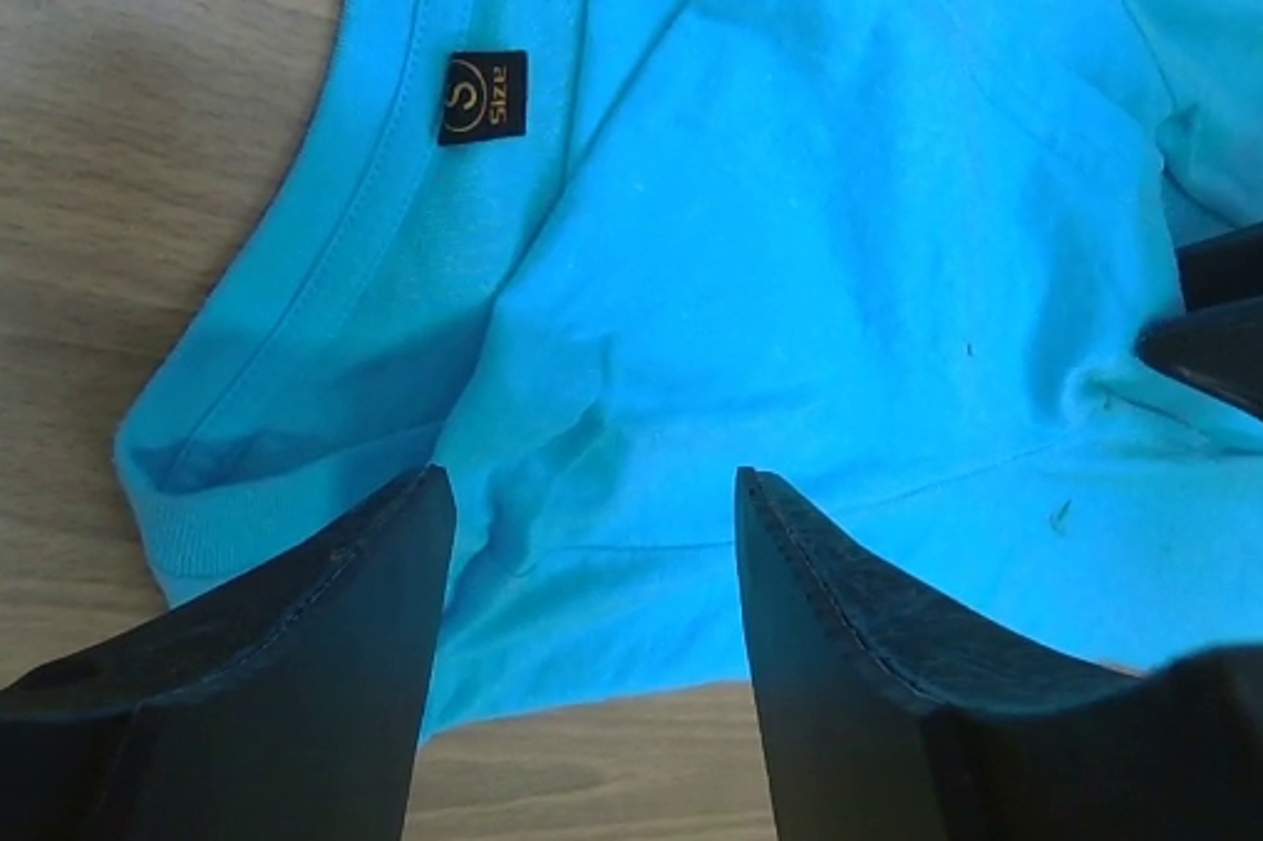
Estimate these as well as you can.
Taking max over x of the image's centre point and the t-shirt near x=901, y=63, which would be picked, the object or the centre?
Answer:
the object
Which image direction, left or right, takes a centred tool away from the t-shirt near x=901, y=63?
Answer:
left
